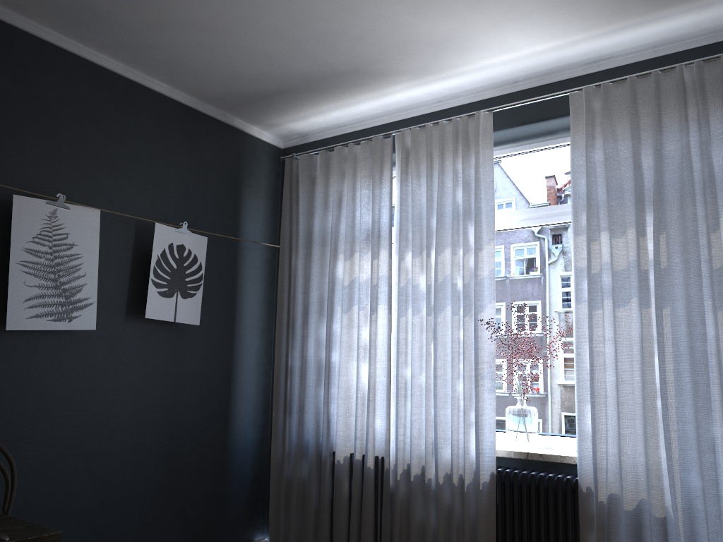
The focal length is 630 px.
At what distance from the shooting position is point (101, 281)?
3.50 m

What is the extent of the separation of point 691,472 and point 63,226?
327 cm

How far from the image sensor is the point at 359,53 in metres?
3.49

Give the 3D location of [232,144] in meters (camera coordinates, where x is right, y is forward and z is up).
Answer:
(-0.91, 4.41, 0.96)

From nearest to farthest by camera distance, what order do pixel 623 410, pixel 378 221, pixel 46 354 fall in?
pixel 623 410 < pixel 46 354 < pixel 378 221

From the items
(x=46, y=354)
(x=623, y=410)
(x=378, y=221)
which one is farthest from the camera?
(x=378, y=221)

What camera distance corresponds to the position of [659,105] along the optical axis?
3.10 m

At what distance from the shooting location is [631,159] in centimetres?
318

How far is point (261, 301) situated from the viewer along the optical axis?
455cm

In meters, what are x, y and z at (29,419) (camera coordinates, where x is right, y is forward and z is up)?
(-1.66, 3.12, -0.69)

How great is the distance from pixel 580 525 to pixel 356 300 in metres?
1.83

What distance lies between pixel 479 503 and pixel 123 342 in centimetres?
218

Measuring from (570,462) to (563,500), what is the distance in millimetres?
196

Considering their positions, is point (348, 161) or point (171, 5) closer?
point (171, 5)

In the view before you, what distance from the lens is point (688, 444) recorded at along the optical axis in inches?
112

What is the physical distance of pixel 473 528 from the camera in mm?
3384

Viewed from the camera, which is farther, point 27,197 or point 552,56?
point 552,56

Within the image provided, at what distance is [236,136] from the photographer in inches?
175

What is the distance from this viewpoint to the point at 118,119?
12.0 ft

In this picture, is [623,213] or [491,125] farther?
[491,125]

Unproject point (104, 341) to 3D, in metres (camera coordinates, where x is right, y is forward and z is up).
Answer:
(-1.43, 3.49, -0.34)

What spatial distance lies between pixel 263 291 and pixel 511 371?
186 centimetres

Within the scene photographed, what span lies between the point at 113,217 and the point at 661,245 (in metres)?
2.92
